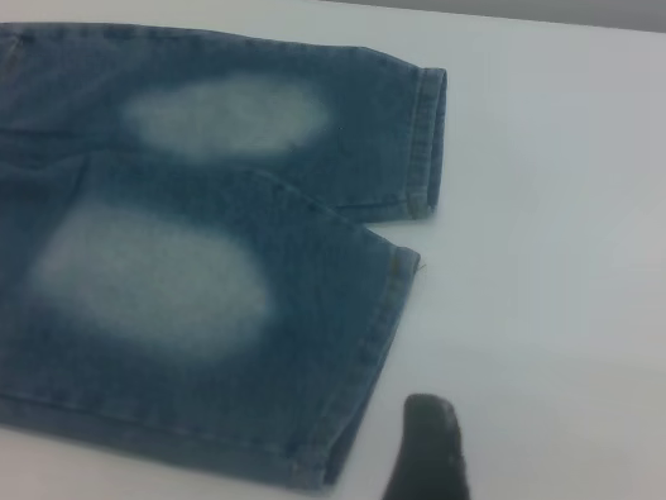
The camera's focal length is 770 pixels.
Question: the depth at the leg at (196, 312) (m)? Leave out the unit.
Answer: 0.502

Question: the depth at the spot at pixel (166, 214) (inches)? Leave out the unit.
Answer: 21.7

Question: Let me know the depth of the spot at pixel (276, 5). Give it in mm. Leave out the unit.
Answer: 764

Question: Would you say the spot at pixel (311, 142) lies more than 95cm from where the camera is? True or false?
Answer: false

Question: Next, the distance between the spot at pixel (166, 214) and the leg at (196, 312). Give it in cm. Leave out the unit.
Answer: 8.7

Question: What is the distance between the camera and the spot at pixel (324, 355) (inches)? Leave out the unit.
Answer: 19.0

